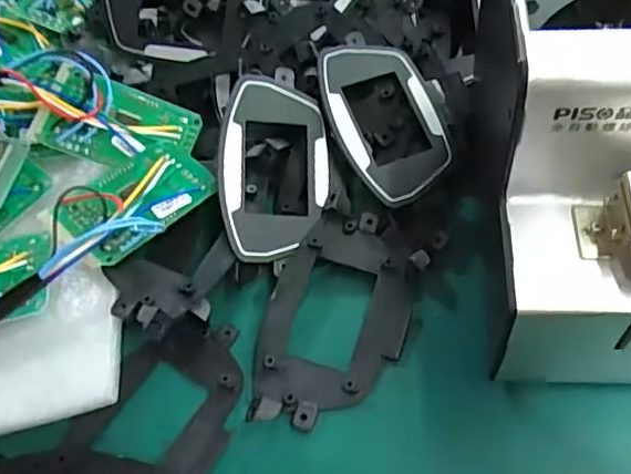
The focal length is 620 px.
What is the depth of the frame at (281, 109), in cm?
34.0
